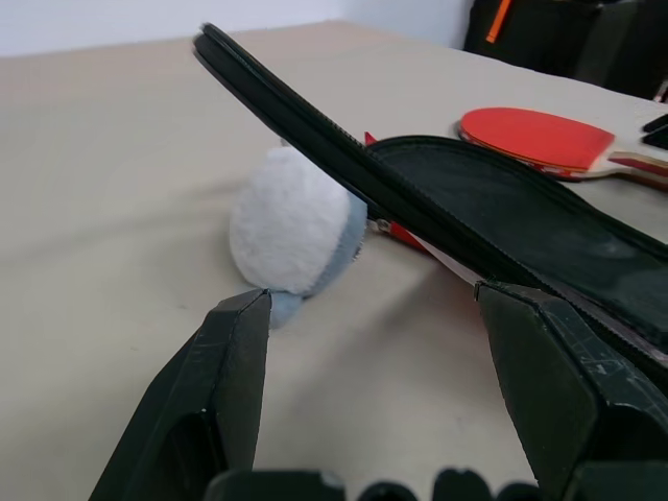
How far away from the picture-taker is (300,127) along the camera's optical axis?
10.6 centimetres

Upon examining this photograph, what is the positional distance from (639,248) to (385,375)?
19.3 centimetres

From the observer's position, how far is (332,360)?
0.184 m

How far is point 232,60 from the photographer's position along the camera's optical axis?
106 mm

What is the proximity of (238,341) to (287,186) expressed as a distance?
0.116m

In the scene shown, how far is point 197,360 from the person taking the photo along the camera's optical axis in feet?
0.223

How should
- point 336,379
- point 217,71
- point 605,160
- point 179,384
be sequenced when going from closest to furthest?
point 179,384 → point 217,71 → point 336,379 → point 605,160

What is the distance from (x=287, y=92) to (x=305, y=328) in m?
0.122

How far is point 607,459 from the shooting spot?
0.062 m

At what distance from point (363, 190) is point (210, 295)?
12.8cm

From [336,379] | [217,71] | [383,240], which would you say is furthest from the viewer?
[383,240]

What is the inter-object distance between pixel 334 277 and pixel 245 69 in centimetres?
10.8

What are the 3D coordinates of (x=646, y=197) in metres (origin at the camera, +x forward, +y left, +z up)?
(0.350, -0.272, 0.048)

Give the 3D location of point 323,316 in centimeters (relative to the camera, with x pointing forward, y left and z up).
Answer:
(20.5, 0.5, -3.2)

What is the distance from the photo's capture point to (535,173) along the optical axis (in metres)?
0.308

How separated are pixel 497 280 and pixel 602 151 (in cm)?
35.8

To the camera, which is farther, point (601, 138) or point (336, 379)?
point (601, 138)

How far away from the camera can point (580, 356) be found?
0.216 feet

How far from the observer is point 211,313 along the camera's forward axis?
8.1cm

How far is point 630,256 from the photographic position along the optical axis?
0.250m

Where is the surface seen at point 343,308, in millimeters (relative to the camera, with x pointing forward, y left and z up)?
(211, -6, -29)

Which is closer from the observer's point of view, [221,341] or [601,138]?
[221,341]
